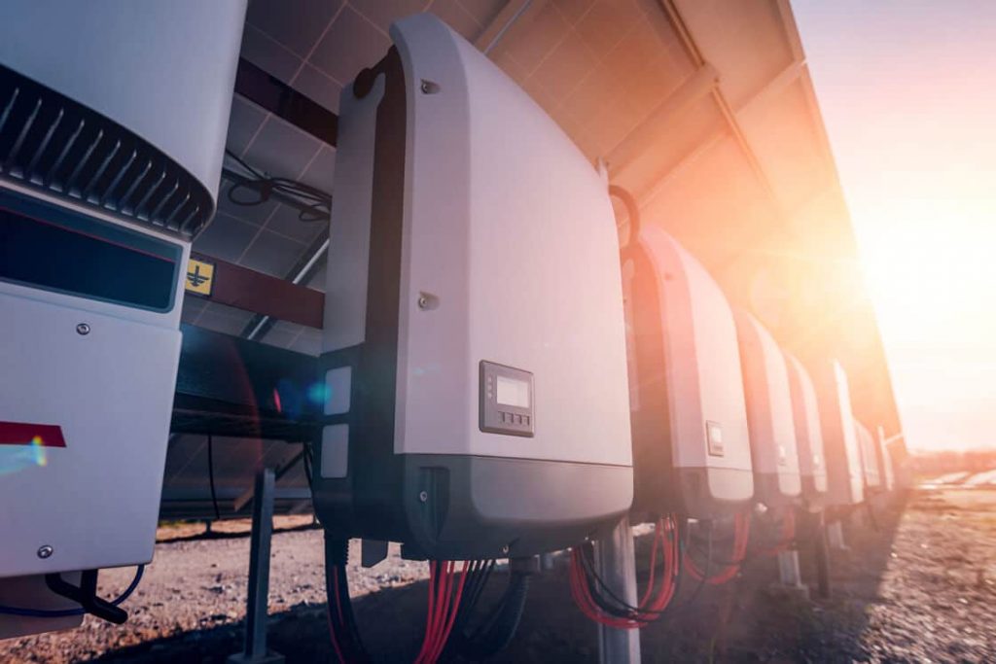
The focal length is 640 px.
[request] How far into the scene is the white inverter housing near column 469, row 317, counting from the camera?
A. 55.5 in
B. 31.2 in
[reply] B
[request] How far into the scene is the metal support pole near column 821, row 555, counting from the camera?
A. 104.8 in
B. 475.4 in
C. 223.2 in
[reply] A
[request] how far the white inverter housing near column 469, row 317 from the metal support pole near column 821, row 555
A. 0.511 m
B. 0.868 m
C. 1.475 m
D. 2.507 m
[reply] D
